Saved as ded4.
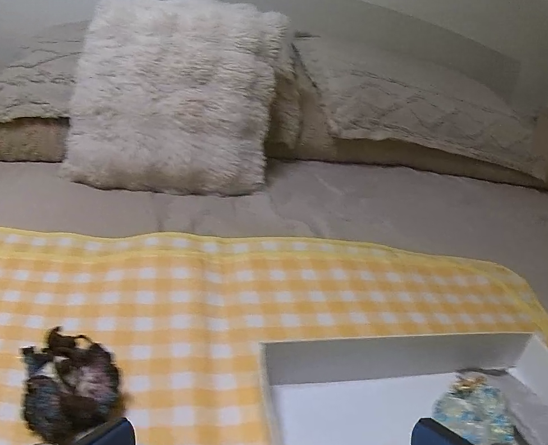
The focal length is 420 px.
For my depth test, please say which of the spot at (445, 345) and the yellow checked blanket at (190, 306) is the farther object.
The yellow checked blanket at (190, 306).
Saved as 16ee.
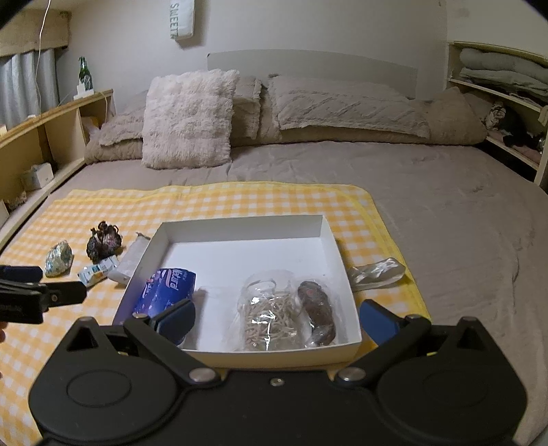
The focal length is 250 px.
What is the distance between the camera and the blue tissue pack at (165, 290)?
30.9cm.
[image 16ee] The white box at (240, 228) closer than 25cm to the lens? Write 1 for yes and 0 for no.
0
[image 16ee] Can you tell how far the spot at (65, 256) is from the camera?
40.3cm.
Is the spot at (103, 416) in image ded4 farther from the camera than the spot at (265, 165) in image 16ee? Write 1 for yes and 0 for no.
0
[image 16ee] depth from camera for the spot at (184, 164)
79.4cm.
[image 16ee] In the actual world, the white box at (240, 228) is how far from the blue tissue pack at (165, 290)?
20.4cm.
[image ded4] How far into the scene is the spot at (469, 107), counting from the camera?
100.6cm.
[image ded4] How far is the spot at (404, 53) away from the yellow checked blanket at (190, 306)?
113.0cm.
